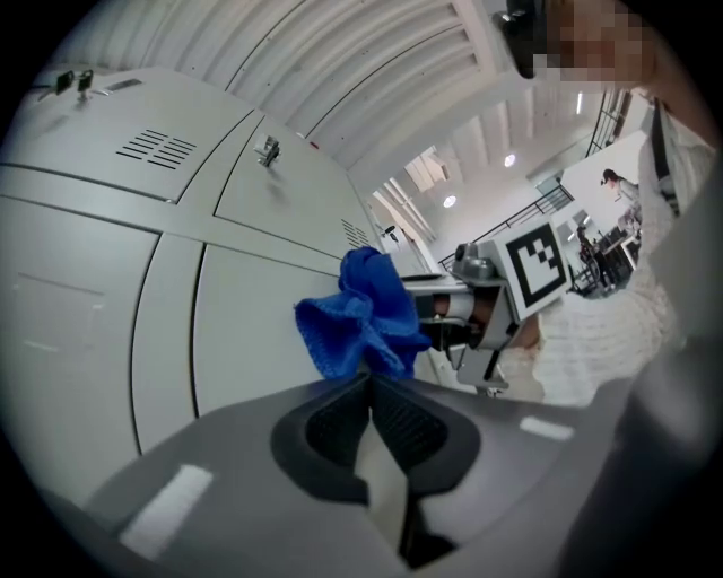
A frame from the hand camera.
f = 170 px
If I'm looking through this camera, how far away is the spot at pixel <276, 338>? Round it.
About 10 cm.
If I'm looking through this camera, how far away is the spot at pixel <484, 333>? Round it.
About 12 cm.
If I'm looking through this camera, how far away is the spot at pixel <458, 308>? Round it.
About 13 cm.
If I'm looking through this camera, how far away is the spot at pixel <449, 260>? Round it.
About 533 cm.
If I'm looking through this camera, how far away is the spot at pixel <499, 256>? Round it.
About 10 cm.
If I'm looking through this camera, how far away is the spot at pixel <468, 353>? Round it.
About 14 cm.
